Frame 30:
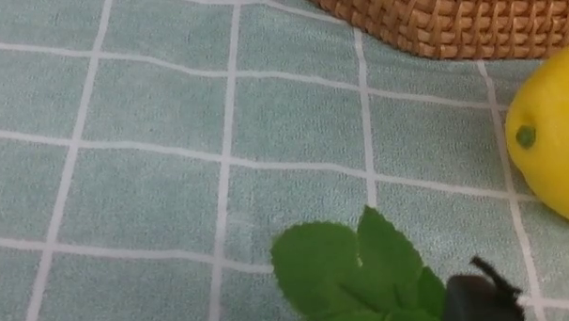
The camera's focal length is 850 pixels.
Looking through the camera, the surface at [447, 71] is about 318 mm away.
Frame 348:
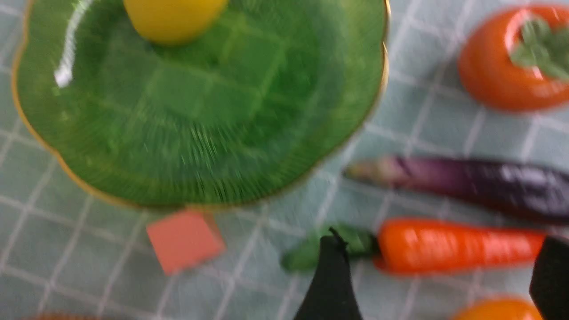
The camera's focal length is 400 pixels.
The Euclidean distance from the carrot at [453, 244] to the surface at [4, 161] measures 341 mm.
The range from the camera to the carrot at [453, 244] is 260 mm.
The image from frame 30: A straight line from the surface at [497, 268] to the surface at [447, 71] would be 86 mm long.
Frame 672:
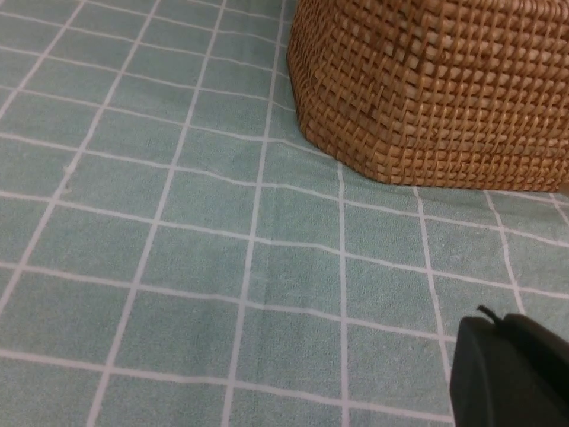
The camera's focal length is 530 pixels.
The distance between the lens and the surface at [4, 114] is 293 mm.
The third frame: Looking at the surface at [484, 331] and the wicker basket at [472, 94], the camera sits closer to the surface at [484, 331].
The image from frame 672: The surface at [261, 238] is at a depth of 270 mm.
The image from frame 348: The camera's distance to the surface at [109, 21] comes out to 325 mm.
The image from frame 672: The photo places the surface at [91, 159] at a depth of 283 mm.
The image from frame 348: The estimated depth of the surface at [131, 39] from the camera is 332 mm.
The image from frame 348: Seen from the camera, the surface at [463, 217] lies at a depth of 295 mm.
